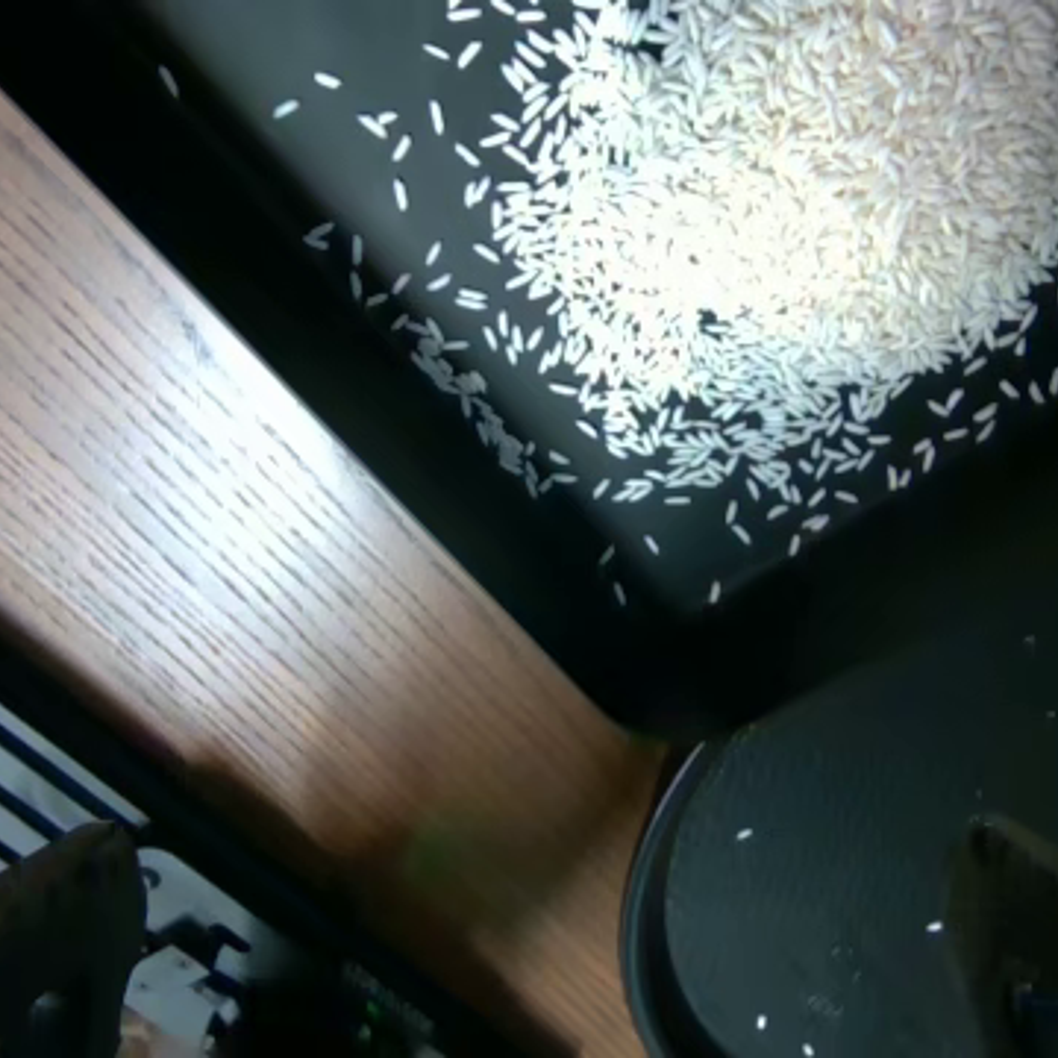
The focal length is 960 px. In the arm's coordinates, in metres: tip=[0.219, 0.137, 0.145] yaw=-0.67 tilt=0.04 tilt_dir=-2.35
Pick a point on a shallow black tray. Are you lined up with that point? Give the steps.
Shallow black tray: pixel (233, 148)
Where the gripper would land: (550, 366)
Gap right in the picture ≈ -0.071 m
Gap up in the picture ≈ 0.050 m
Picture right, in the arm's axes = (cos(yaw), sin(yaw)) = (cos(-0.67), sin(-0.67)) = (0.784, -0.621)
Picture up, in the arm's axes = (-sin(yaw), cos(yaw)) = (0.621, 0.784)
Move = gap right × picture right + gap up × picture up = -0.071 × (0.784, -0.621) + 0.050 × (0.621, 0.784) = (-0.025, 0.083) m
Target = tip + move = (0.219, 0.137) + (-0.025, 0.083) = (0.194, 0.220) m
Length of the move = √((-0.025)² + 0.083²) = 0.087 m
Lined up (within 0.02 m)? 0.087 ≥ 0.02, so no
